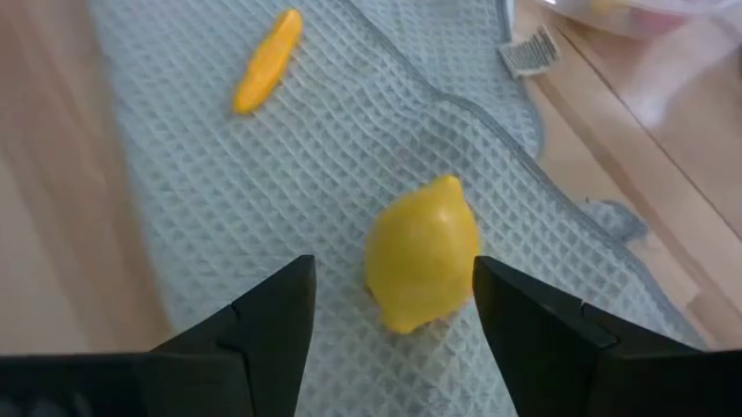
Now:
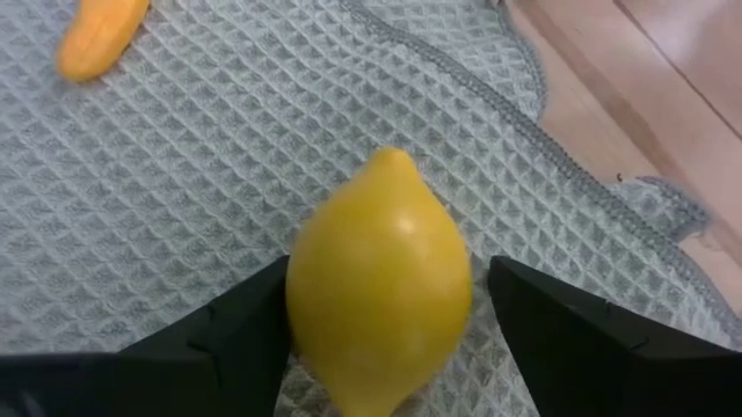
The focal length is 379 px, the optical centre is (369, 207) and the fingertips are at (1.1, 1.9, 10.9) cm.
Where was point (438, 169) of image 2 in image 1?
[468, 185]
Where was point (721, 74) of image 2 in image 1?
[679, 138]
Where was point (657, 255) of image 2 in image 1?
[613, 252]
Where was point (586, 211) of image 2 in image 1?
[565, 222]
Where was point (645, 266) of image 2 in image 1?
[603, 259]
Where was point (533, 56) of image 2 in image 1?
[537, 116]
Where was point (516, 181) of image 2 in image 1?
[516, 198]
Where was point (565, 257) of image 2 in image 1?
[548, 251]
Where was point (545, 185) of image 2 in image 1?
[537, 202]
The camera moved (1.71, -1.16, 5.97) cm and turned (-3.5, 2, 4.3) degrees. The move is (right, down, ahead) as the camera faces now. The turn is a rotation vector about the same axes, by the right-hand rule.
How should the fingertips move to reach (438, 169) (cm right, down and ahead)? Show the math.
Match in image 1: (468, 185)
Lens distortion: small
With the camera's turn undone = (468, 185) rotated by (3.5, -2, -4.3) degrees = (452, 155)
Disparity in x = 452 - 438 = 14 px
Pixels from centre = 452 - 369 = 83 px
Depth = (focal length * move right - pixels from centre * move ahead) / disparity = (379 * 1.71 - 83 * 5.97) / 14 = (648.09 - 495.51) / 14 = 152.58 / 14 = 10.9 cm
Right of the camera = (x - centre x) * depth / focal length = (438 - 369) * 10.9 / 379 = 2.0 cm
Down from the camera = (y - centre y) * depth / focal length = (169 - 207) * 10.9 / 379 = -1.1 cm
Offset = (right, down, depth) - fingertips = (2.0, -1.1, 10.9) - (1.1, 1.9, 10.9) = (0.9, -3.0, 0.0) cm
Is that point where the fingertips would close? no
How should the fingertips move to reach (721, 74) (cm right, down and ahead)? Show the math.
Match in image 1: (679, 138)
Lens distortion: small
With the camera's turn undone = (679, 138) rotated by (3.5, -2, -4.3) degrees = (655, 94)
Disparity in x = 655 - 721 = -66 px
Pixels from centre = 655 - 369 = 286 px
Depth = (focal length * move right - pixels from centre * move ahead) / disparity = (379 * 1.71 - 286 * 5.97) / (-66) = (648.09 - 1707.42) / (-66) = -1059.33 / (-66) = 16.1 cm
Right of the camera: about 15.2 cm
Down from the camera: about -5.7 cm
Offset = (right, down, depth) - fingertips = (15.2, -5.7, 16.1) - (1.1, 1.9, 10.9) = (14.1, -7.6, 5.2) cm
Is that point where the fingertips would close? no
